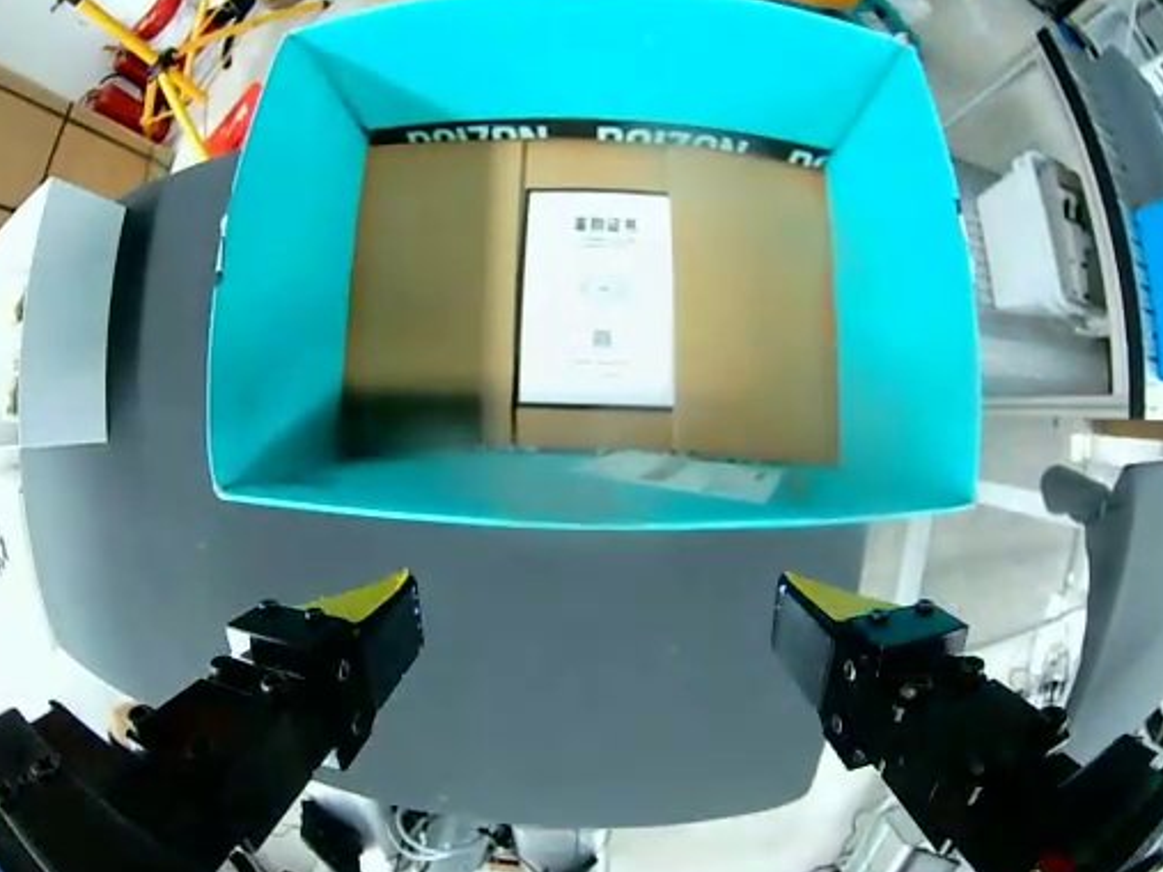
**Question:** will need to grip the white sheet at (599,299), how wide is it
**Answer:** That'd be about 11.1 centimetres.

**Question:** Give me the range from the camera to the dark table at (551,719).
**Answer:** It's 35.2 centimetres away.

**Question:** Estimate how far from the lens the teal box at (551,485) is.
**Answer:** 23.6 centimetres or so.

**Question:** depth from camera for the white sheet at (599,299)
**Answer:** Close to 34.7 centimetres.

